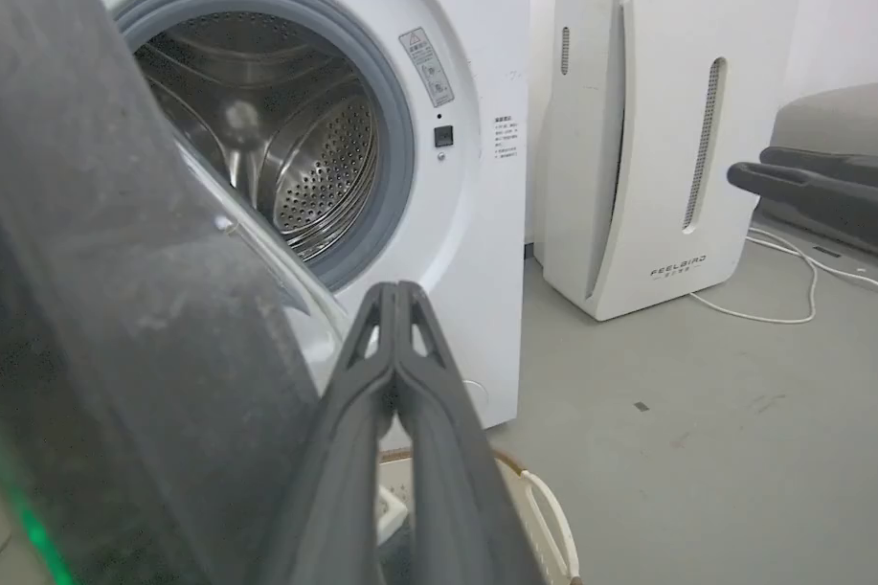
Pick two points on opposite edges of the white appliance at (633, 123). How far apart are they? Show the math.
Physical size ≈ 41.5 cm
Edge pixels: (548, 117), (770, 134)
Size in the image = √((770 - 548)² + (134 - 117)²) = 223 px
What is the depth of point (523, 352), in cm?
92.7
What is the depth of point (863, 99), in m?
1.129
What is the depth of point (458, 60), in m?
0.481
